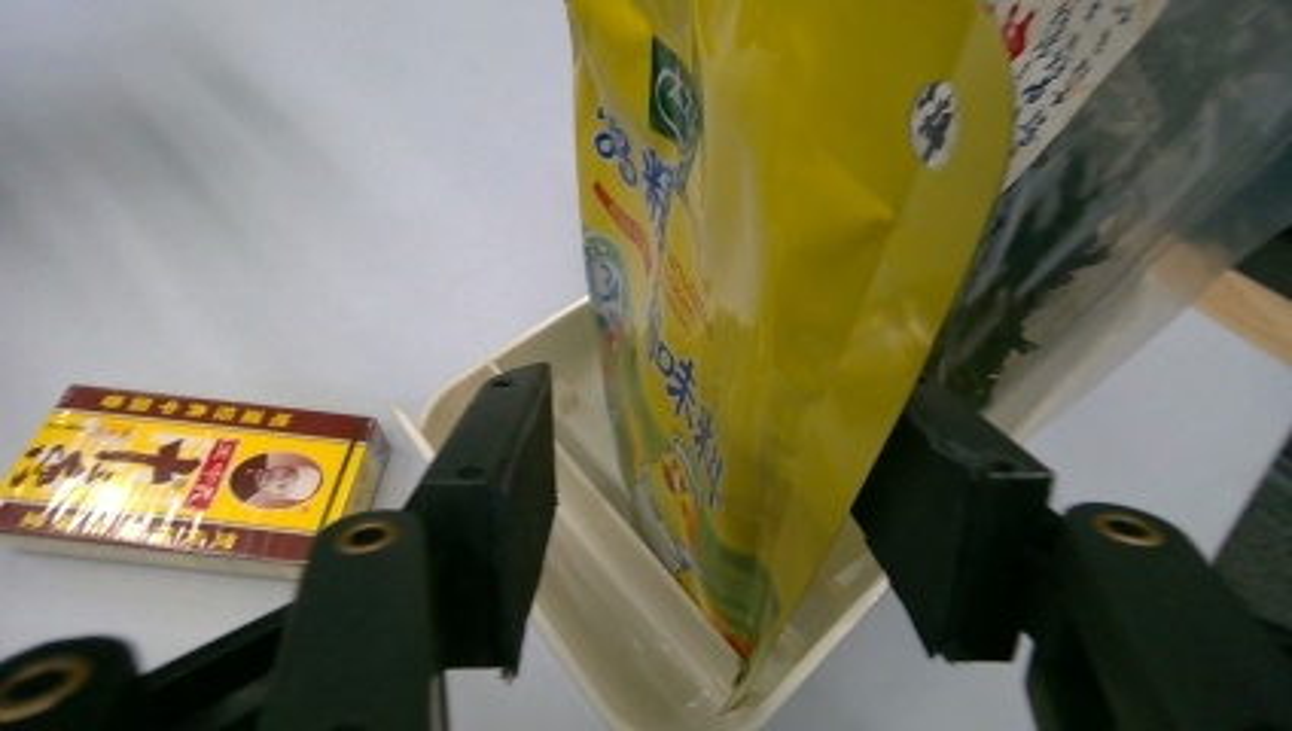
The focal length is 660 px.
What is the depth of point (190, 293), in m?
0.311
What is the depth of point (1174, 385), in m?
0.321
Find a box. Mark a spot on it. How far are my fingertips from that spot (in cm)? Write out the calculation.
Where the fingertips would meet: at (697, 404), depth ≈ 11.2 cm
Box: at (159, 479), depth ≈ 23.6 cm
Ahead = object depth − fingertip depth = 23.6 − 11.2 = 12.4 cm
Right of the fingertips ≈ -18.3 cm
Down from the fingertips ≈ 3.4 cm
Total distance = √(ahead² + right² + down²) = √(12.4² + (-18.3)² + 3.4²) = 22.4 cm
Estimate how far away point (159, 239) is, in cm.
32.8
